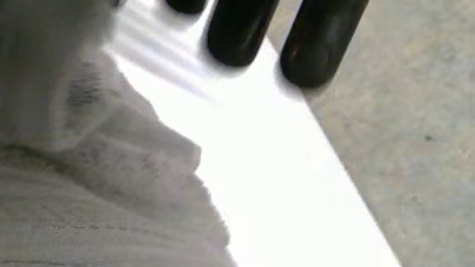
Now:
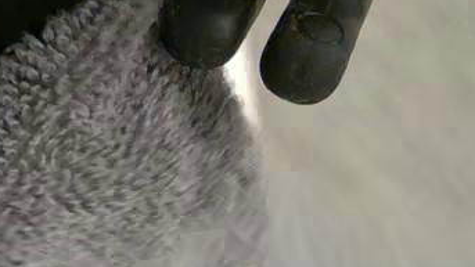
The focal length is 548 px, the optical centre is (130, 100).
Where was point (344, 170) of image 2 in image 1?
[432, 140]
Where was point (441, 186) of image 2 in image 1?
out of view
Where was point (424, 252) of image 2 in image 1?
out of view
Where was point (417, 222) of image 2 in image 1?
out of view
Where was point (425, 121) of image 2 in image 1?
out of view
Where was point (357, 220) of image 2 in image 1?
[470, 186]
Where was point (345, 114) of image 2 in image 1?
[409, 81]
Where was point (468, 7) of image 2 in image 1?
out of view
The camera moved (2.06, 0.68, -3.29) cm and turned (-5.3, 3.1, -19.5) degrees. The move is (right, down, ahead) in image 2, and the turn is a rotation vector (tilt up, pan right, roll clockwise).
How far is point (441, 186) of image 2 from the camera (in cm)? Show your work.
Match in image 1: out of view, so can't triangulate
Depth by eye ≈ 60.9 cm
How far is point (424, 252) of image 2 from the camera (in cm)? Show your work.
Match in image 1: out of view, so can't triangulate
Depth by eye ≈ 58.8 cm
